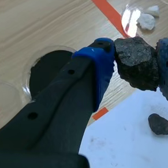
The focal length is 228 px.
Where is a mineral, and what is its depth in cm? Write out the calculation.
Position in the image: (135, 57)
Edge pixels: (134, 37), (139, 89)
Apparent size = √((139 - 134)² + (89 - 37)²) = 52 px
Actual size ≈ 3.6 cm
Distance = focal length · actual size / apparent size = 228 · 3.6 / 52 = 15.8 cm
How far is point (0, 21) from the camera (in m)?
0.369
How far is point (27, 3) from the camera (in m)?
0.386
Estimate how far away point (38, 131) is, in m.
0.070
